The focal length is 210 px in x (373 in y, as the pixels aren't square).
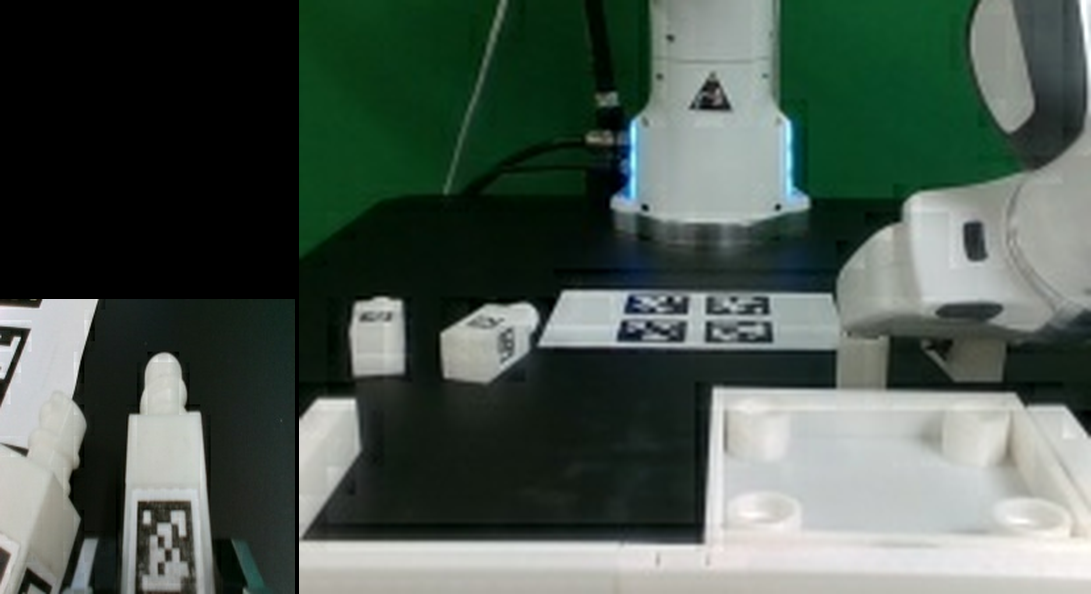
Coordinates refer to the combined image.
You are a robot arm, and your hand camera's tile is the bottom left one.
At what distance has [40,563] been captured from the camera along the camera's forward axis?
8.3 centimetres

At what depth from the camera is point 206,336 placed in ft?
0.466

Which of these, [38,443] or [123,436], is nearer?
[38,443]

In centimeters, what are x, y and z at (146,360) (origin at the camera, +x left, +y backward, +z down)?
(0.2, -14.0, -3.2)

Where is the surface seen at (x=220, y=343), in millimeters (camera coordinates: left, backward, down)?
(-47, -139, -38)

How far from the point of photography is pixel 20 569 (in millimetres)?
74

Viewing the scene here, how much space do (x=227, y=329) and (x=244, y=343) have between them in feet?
0.041

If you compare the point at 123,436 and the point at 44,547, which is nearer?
the point at 44,547

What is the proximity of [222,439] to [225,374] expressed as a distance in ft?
0.091

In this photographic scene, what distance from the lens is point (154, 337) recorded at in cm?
14.6

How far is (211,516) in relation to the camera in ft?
0.339

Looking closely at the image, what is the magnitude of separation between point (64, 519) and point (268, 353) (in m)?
0.130

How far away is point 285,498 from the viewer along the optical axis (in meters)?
0.103

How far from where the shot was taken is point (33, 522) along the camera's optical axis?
0.078 meters

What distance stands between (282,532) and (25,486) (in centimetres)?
11.3

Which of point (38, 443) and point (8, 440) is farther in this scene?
point (8, 440)

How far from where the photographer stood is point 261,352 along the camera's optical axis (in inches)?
5.24
